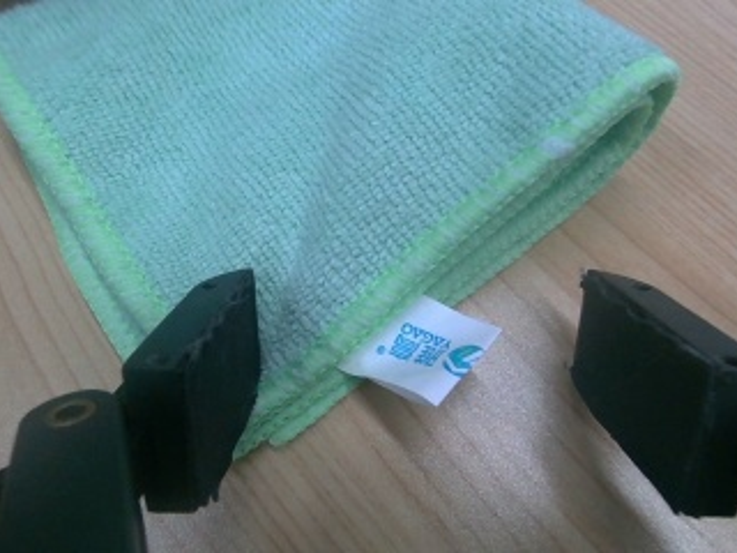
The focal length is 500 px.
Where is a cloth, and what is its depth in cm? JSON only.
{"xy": [346, 144], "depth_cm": 10.1}
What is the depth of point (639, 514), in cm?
9.5
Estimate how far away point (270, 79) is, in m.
0.116
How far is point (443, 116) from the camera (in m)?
0.097
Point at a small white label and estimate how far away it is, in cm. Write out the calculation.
Position in the image: (418, 358)
Opposite edges: (401, 393), (439, 304)
Size in pixels = √((439 − 401)² + (393 − 304)²) = 97 px
True size ≈ 1.7 cm
Distance = focal length × true size ÷ size in pixels = 500 × 1.7 ÷ 97 = 8.8 cm
